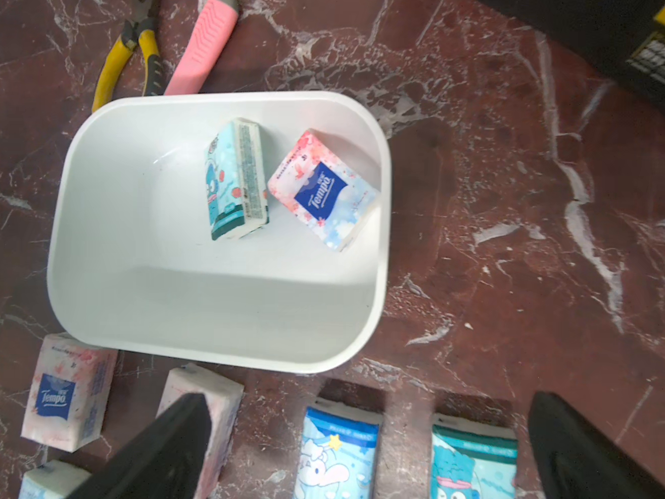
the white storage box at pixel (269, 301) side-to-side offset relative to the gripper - left: 8.0 centimeters
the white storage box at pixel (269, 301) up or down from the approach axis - down
